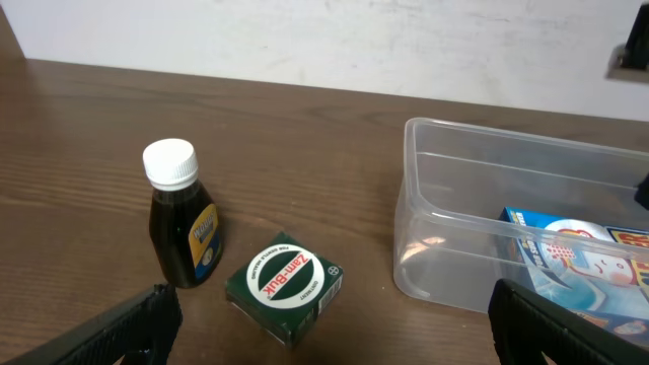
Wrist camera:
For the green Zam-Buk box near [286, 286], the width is 0.064 m.
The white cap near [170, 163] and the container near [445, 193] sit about 0.248 m from each other.
